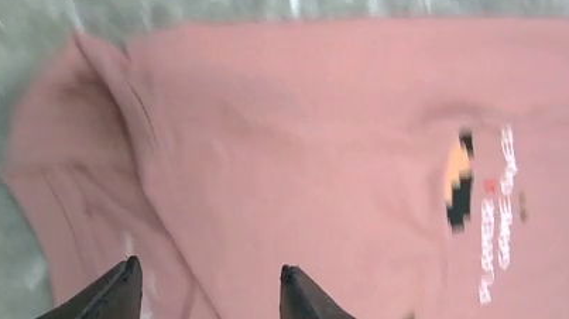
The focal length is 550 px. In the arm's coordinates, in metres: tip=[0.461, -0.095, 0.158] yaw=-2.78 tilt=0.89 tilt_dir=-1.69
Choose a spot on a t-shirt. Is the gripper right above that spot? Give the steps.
T-shirt: pixel (469, 177)
Spot straight below the gripper: (80, 214)
Gap right in the image ≈ 0.285 m
Gap up in the image ≈ 0.011 m
Image right, in the arm's axes = (cos(yaw), sin(yaw)) = (cos(-2.78), sin(-2.78)) = (-0.935, -0.354)
Image up, in the arm's axes = (-sin(yaw), cos(yaw)) = (0.354, -0.935)
Move = gap right · image right + gap up · image up = 0.285 · (-0.935, -0.354) + 0.011 · (0.354, -0.935) = (-0.263, -0.111) m
New position = tip + move = (0.461, -0.095) + (-0.263, -0.111) = (0.198, -0.206) m
Length of the move = √((-0.263)² + (-0.111)²) = 0.285 m
Lined up (within 0.02 m)? 0.285 ≥ 0.02, so no
